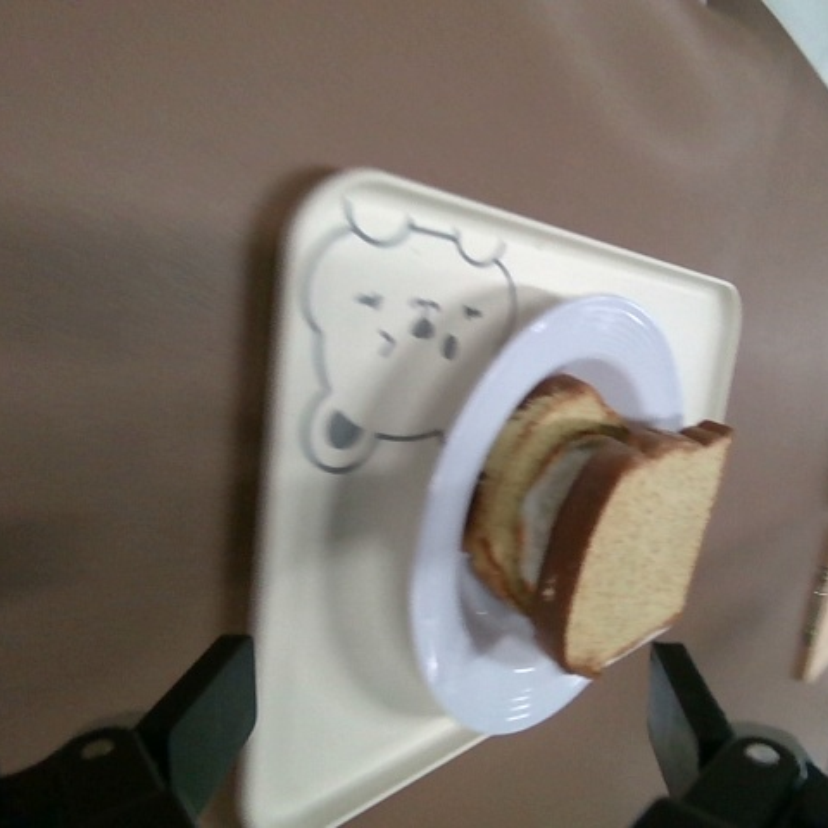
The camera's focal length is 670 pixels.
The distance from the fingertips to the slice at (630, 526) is 5.7 in.
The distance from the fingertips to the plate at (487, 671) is 6.3 in.
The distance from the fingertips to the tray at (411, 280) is 6.3 in.
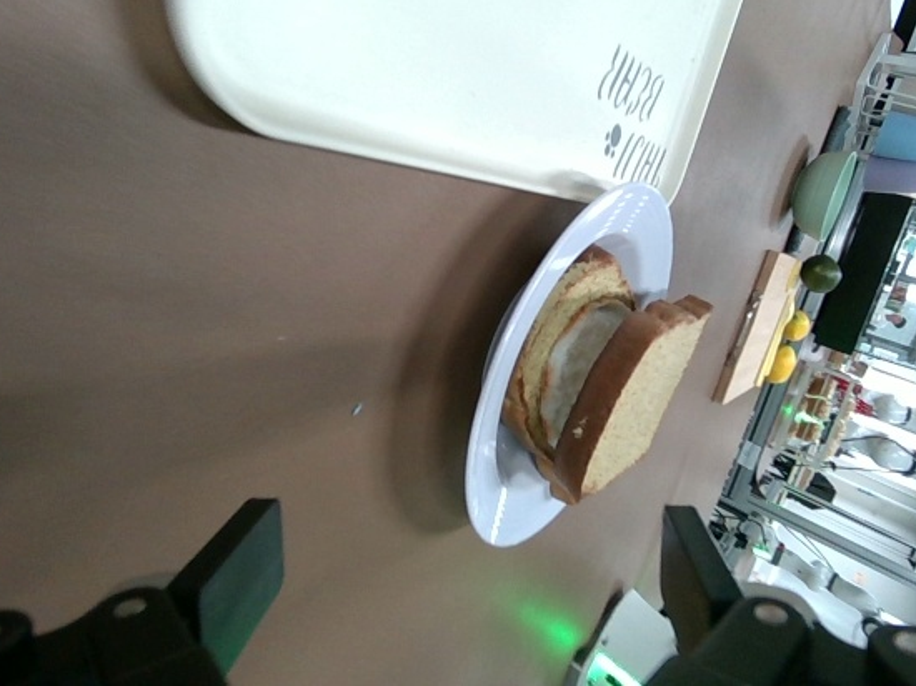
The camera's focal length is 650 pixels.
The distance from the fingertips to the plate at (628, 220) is 9.0 in.
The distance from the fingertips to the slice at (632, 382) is 6.4 in.
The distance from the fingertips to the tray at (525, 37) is 7.9 in.
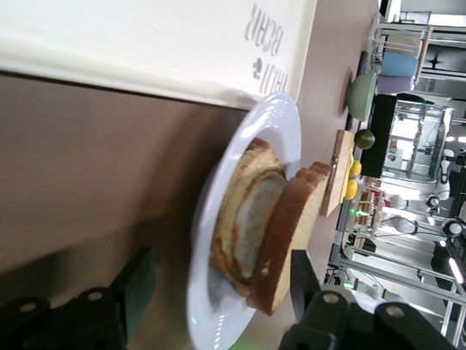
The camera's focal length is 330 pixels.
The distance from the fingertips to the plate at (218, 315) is 4.5 in.
